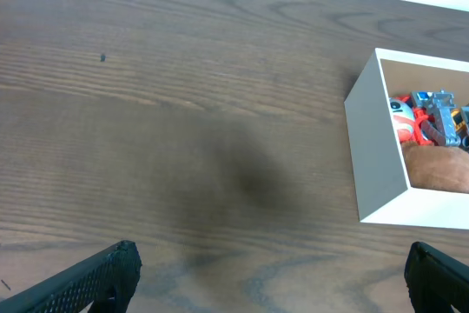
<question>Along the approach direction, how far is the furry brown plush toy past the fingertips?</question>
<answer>0.179 m.</answer>
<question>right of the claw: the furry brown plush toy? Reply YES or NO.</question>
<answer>YES.</answer>
